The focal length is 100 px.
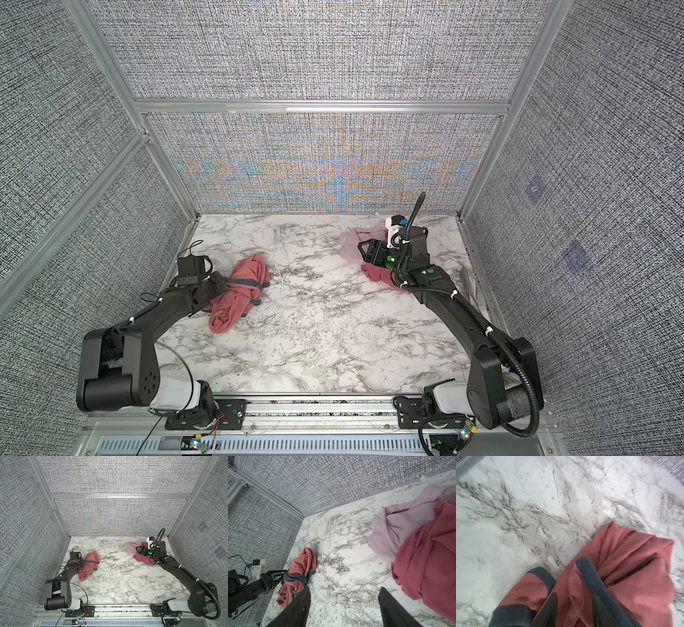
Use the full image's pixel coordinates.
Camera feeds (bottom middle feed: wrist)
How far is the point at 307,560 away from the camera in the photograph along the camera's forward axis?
1.531 ft

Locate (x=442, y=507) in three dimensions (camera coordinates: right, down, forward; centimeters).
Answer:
(18.4, -5.8, 16.5)

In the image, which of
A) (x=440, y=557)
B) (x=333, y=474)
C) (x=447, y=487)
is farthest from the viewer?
(x=333, y=474)

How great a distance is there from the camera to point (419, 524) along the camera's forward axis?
21.8cm

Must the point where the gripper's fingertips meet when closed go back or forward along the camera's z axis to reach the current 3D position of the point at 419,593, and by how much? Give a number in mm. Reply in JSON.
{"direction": "forward", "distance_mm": 96}

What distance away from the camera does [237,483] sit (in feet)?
1.802

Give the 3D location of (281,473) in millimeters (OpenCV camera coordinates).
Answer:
(-308, -327, 490)

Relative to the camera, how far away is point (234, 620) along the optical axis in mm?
559

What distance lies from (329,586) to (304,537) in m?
0.399

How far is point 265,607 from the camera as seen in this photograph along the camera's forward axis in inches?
25.85

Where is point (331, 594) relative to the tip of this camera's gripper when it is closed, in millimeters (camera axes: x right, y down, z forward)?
(-42, 139, 270)

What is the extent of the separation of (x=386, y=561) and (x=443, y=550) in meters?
0.119

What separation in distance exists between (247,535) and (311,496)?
1.457 feet

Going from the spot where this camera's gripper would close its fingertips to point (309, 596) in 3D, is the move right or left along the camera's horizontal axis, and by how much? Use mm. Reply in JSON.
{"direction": "left", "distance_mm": 32}

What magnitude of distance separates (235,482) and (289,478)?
0.327 meters

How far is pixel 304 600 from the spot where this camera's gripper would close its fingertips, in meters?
0.037

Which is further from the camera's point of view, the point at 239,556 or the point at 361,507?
the point at 239,556

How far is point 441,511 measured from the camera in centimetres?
16.9

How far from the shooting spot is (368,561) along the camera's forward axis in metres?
0.323

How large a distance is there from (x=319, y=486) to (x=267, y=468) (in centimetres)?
27.4

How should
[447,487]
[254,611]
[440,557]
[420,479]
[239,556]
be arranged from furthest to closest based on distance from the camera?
[254,611] > [239,556] > [420,479] > [447,487] > [440,557]

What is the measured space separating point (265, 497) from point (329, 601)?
2.410ft

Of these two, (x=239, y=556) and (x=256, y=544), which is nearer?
(x=239, y=556)

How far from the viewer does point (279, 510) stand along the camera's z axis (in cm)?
71.4

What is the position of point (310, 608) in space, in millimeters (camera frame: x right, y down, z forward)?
(-126, 255, 404)

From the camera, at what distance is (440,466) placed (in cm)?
28.4

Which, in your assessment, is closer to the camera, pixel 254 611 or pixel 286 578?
pixel 286 578
